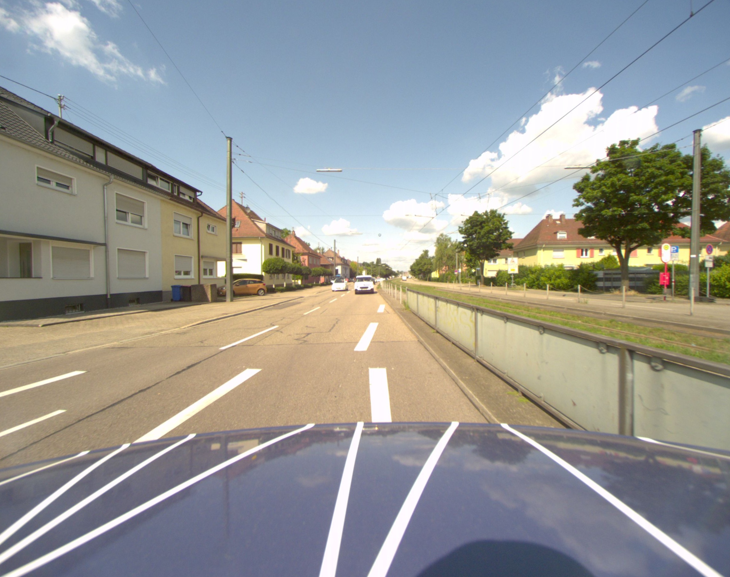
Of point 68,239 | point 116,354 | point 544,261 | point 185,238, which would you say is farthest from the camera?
point 544,261

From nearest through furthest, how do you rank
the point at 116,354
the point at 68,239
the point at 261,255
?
the point at 116,354
the point at 68,239
the point at 261,255

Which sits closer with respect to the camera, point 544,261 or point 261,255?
point 261,255

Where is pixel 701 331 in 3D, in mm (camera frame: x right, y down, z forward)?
(9702, 1235, 8266)

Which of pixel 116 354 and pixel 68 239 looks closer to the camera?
pixel 116 354

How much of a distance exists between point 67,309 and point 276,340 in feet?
37.3

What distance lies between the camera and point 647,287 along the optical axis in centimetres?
2296

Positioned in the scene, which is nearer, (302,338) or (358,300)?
(302,338)

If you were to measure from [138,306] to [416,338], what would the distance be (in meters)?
16.2

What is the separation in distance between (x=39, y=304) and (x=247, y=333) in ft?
30.3

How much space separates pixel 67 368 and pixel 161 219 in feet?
47.9

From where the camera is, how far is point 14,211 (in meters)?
10.0

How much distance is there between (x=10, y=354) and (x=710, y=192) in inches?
1310

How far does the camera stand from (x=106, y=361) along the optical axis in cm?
616

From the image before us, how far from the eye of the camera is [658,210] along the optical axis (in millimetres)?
19349

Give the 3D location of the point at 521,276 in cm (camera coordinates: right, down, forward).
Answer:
(2088, -168, 3788)

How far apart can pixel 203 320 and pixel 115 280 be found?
22.4 feet

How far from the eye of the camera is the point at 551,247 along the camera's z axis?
4258cm

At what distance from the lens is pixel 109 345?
25.4ft

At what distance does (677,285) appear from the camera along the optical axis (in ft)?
68.7

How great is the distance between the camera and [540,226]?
46.9m

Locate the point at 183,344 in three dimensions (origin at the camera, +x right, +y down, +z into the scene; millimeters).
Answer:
(-5020, 1526, 7685)

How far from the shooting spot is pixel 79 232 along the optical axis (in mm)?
12350
